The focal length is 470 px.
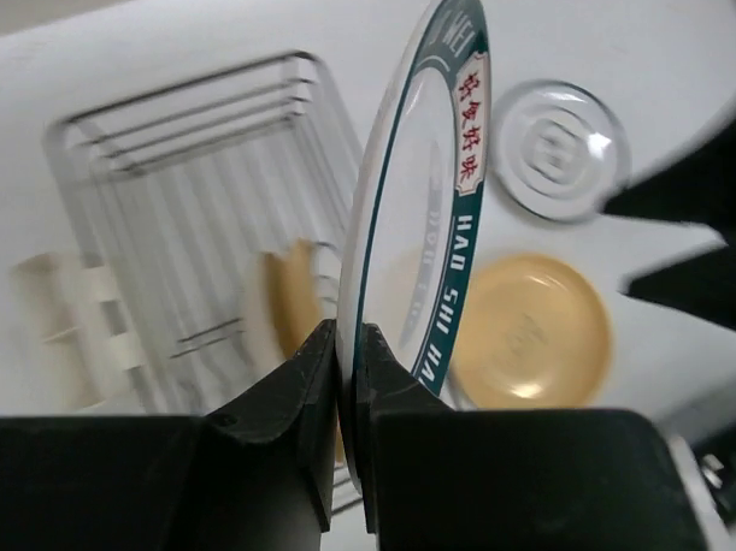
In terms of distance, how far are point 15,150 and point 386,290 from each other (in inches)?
19.95

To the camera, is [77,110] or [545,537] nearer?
[545,537]

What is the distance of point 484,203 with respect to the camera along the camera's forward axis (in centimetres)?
57.1

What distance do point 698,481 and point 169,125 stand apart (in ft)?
2.46

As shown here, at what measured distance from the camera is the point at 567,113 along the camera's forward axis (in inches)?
23.71

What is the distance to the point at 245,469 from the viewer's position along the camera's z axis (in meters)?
0.05

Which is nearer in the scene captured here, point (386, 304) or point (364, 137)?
point (386, 304)

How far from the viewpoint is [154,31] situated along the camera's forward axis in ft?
1.73

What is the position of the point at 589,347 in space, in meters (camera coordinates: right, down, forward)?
(0.264, 0.085, 0.559)

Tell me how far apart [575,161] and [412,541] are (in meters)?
0.65

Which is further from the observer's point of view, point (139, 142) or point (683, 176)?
point (139, 142)

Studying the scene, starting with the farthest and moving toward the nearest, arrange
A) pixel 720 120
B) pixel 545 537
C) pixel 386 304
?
pixel 720 120 → pixel 386 304 → pixel 545 537

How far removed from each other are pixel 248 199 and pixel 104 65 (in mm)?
216

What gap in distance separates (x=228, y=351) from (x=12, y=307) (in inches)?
8.75

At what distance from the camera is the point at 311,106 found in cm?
54.9

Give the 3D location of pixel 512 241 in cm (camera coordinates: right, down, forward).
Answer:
(17.5, -4.2, 57.3)

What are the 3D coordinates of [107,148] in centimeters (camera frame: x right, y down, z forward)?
(-28.1, -13.7, 50.5)

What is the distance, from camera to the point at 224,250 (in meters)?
0.51

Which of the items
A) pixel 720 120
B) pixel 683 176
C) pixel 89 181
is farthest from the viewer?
pixel 720 120

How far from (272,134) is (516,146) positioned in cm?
29.7

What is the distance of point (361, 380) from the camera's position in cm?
9.6

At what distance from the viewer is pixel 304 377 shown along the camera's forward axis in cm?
9.7

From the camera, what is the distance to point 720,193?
30.6cm
